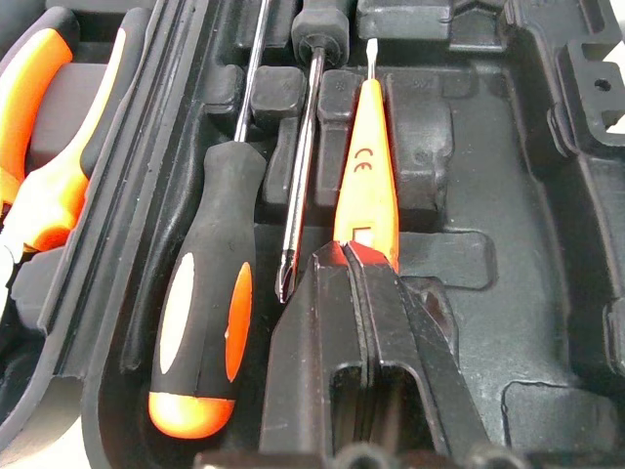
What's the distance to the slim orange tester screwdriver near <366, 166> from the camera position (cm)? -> Estimated at 11.0 cm.
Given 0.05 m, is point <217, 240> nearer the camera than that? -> no
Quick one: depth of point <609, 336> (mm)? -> I'd estimate 94 mm.
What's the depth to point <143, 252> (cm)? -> Its depth is about 10.5 cm.
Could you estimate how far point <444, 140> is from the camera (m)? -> It's roughly 0.116 m from the lens.
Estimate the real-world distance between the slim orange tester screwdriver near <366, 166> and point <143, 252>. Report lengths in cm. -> Approximately 6.7 cm.
